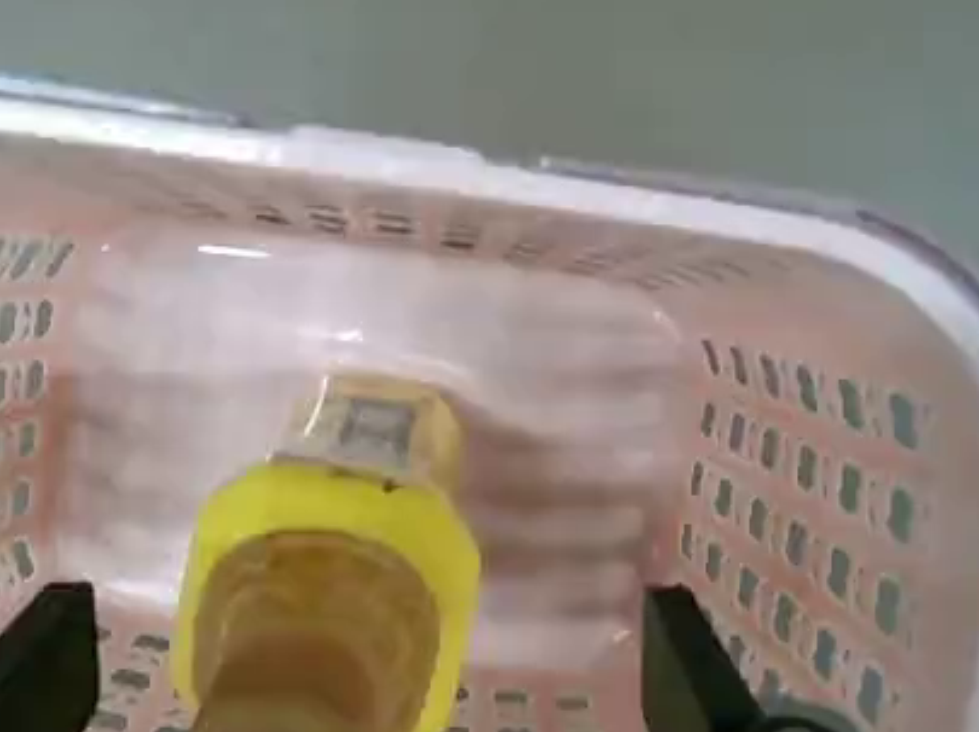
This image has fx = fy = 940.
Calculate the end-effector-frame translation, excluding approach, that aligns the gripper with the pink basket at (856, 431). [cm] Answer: right by 11.6; up by 0.6
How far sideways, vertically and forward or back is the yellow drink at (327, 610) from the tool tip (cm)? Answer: left by 0.9; down by 0.6; forward by 0.8
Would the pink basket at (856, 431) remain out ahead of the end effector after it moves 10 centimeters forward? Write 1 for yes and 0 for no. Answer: 0
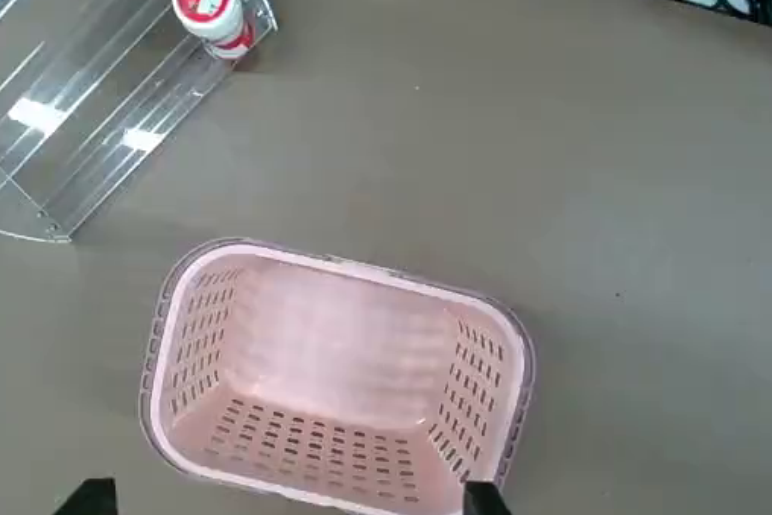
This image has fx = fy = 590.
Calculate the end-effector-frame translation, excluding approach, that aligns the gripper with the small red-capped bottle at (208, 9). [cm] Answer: left by 9.4; up by 24.6
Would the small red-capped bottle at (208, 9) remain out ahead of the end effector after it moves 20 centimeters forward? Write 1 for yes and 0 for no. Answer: 1
